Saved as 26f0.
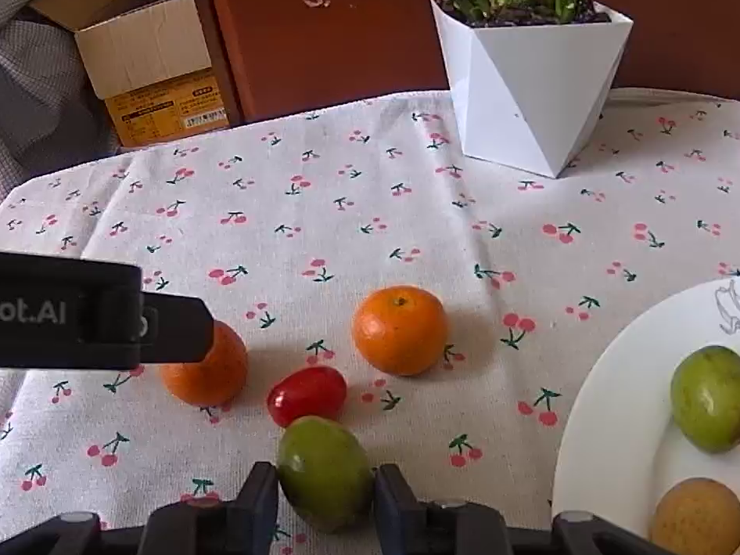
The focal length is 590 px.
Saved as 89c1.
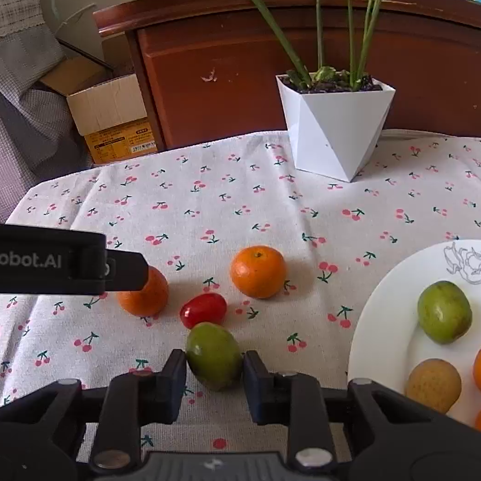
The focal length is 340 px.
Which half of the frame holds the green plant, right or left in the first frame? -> Right
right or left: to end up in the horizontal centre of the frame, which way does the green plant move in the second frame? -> Left
